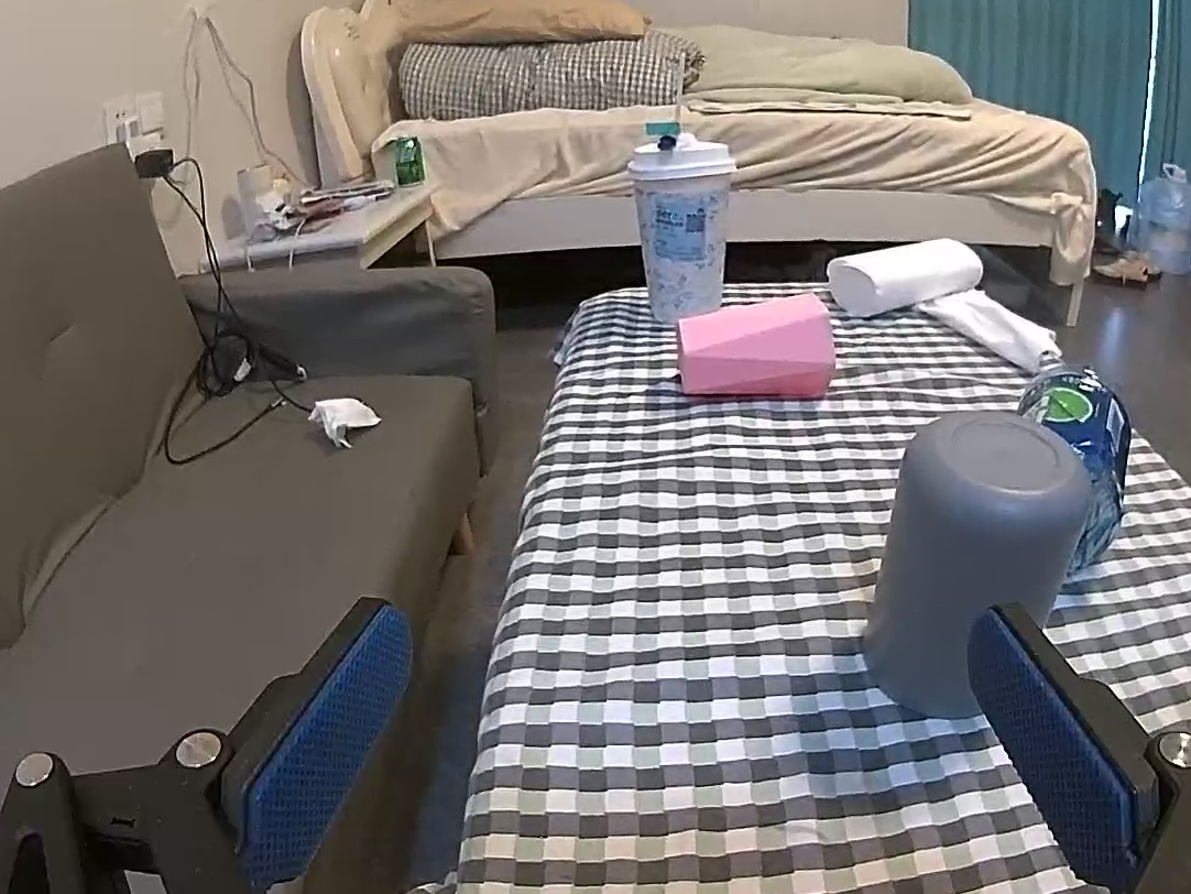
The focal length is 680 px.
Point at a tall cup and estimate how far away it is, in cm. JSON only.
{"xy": [679, 177], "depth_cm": 49.5}
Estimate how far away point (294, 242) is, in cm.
107.8
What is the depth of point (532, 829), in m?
0.192
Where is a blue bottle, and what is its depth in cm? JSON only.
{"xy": [1064, 396], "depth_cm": 31.2}
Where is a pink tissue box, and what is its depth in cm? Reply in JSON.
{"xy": [777, 347], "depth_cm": 42.4}
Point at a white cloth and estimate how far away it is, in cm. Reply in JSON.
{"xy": [875, 282], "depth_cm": 54.7}
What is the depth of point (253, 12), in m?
1.127
